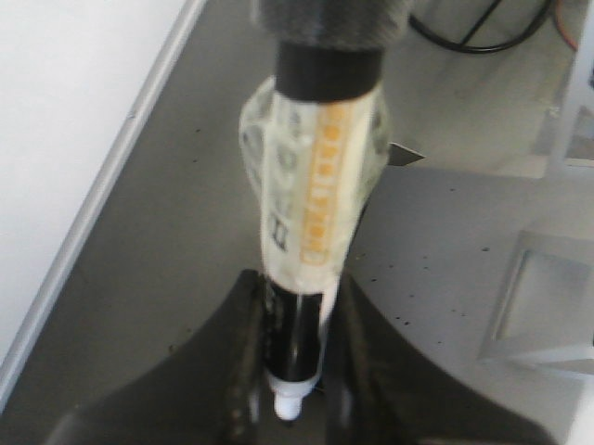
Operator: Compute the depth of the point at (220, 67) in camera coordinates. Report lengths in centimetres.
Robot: Roughly 105.8 centimetres from the viewpoint.
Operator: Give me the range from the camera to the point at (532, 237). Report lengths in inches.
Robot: Estimated at 19.3 inches.
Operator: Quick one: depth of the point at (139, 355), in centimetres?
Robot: Somewhere near 96.3 centimetres.
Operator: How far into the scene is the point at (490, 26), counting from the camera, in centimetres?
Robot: 117.1 centimetres, roughly.
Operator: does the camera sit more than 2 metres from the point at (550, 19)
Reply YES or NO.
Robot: NO
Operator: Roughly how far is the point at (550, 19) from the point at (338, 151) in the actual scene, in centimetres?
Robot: Roughly 138.0 centimetres.
